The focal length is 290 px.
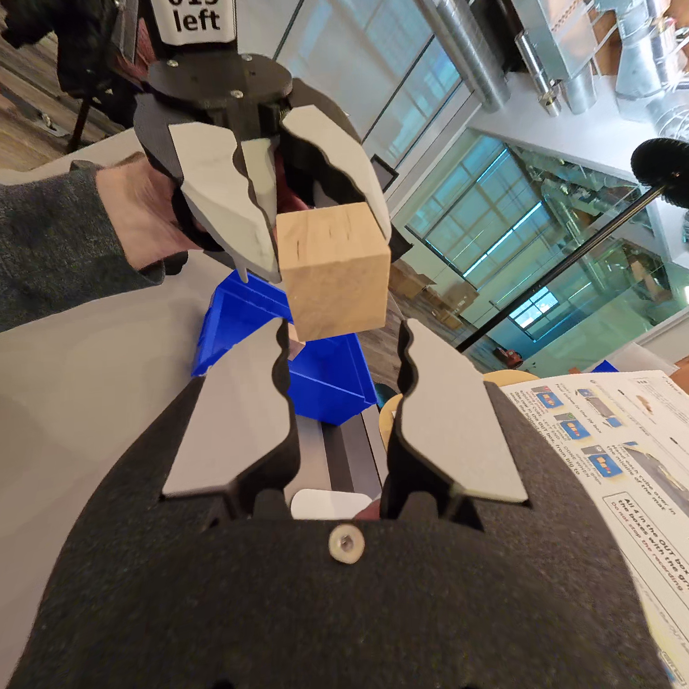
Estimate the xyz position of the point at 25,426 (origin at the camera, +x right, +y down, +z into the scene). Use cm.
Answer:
(-30.2, 7.8, 27.4)

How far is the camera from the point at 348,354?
2.073ft

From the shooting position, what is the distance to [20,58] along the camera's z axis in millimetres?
2133

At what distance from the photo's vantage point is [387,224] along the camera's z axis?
0.417 ft

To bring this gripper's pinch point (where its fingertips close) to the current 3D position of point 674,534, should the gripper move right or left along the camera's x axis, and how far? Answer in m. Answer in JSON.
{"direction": "right", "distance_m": 0.300}

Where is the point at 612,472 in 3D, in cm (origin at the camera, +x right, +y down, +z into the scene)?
(28.1, 13.4, 30.4)

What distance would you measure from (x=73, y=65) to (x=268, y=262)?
244.6 centimetres

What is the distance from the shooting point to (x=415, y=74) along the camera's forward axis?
13.541 ft

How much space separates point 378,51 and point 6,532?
5.518m

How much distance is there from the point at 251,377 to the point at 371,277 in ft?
0.181

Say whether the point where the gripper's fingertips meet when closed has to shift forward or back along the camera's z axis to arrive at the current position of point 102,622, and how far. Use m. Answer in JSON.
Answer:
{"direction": "back", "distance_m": 0.102}

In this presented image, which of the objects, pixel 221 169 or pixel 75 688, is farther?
pixel 221 169

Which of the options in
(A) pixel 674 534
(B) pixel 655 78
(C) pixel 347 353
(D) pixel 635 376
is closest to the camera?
(A) pixel 674 534

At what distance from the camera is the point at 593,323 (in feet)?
15.034

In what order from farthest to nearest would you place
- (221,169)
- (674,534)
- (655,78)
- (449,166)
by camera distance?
(449,166), (655,78), (674,534), (221,169)

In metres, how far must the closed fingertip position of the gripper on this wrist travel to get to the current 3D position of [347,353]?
0.495

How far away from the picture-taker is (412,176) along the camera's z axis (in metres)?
4.802

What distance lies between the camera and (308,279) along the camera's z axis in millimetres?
104

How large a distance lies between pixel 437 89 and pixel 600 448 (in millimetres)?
5681

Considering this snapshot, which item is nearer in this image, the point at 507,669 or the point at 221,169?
the point at 507,669

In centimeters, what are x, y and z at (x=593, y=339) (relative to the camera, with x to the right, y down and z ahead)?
(390.1, -7.6, 453.8)

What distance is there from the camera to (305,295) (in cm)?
10.9

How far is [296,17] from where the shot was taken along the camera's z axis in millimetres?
3506

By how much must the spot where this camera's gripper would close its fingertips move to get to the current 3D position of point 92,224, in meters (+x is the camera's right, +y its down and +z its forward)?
(-0.184, -0.077, 0.067)

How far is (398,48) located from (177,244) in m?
5.427

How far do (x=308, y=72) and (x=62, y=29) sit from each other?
131.07 inches

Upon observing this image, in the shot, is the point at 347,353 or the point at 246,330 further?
the point at 347,353
